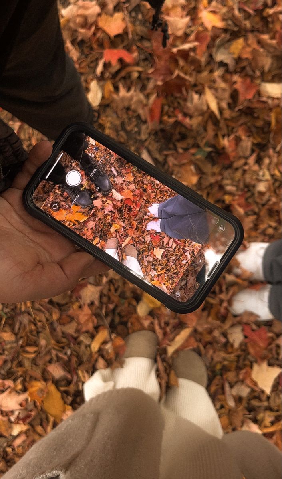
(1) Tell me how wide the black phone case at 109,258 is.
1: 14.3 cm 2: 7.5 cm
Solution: 2
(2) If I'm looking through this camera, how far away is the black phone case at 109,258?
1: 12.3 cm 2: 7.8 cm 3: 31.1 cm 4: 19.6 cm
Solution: 3
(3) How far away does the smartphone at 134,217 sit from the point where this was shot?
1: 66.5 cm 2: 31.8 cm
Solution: 2
